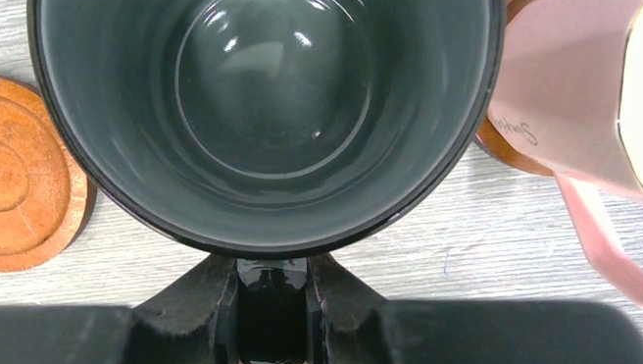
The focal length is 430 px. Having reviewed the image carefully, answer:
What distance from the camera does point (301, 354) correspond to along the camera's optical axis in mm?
108

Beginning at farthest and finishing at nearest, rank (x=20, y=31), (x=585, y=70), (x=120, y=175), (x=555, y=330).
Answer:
(x=20, y=31)
(x=585, y=70)
(x=120, y=175)
(x=555, y=330)

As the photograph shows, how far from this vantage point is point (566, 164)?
15.4 cm

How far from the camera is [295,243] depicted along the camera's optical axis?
0.335 feet

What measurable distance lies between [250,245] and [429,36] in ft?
0.238

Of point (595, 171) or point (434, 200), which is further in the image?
point (434, 200)

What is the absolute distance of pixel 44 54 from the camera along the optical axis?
82 mm

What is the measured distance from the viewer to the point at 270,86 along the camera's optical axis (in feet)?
0.520

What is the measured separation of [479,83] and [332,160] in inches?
3.05

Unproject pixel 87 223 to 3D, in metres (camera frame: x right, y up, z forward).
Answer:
(-0.135, -0.024, 0.232)

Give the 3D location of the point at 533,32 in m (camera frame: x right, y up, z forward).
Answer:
(0.076, 0.054, 0.160)

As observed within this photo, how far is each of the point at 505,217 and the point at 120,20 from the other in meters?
0.218

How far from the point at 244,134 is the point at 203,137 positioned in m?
0.018

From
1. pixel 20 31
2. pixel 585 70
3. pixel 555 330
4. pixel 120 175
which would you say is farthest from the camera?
pixel 20 31

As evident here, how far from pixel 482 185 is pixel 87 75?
207 millimetres

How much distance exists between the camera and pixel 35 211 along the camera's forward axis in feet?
0.721

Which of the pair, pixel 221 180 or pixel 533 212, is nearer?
pixel 221 180

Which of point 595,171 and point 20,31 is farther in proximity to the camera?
point 20,31

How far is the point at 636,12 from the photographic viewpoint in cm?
10.9

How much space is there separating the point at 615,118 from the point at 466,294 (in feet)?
0.536

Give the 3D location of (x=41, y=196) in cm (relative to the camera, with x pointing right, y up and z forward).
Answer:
(-15.4, -0.8, 21.8)

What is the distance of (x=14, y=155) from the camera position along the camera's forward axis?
8.48 inches

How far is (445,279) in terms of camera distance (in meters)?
0.253
